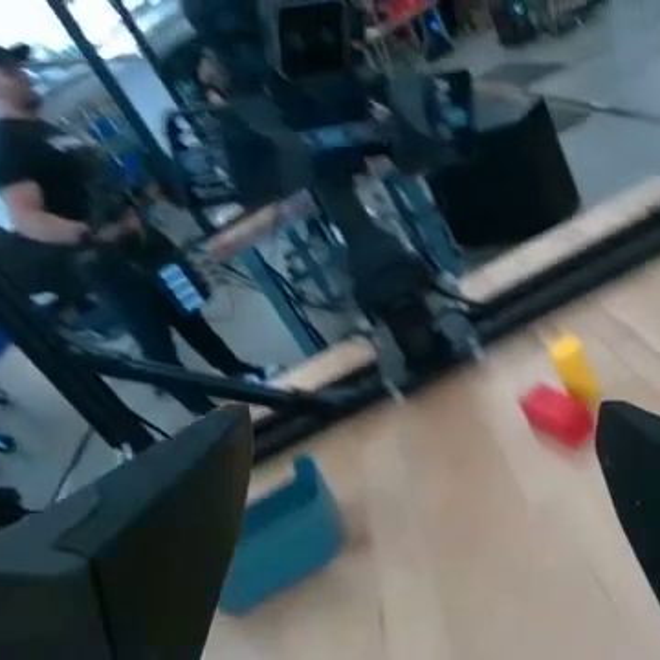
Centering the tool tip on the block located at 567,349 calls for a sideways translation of 6 inches to the right.
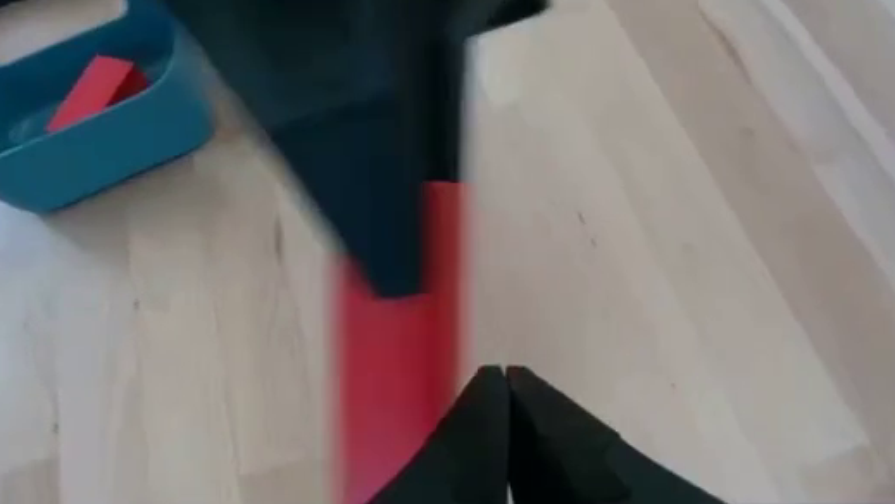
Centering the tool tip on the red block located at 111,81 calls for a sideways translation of 8 inches to the left.
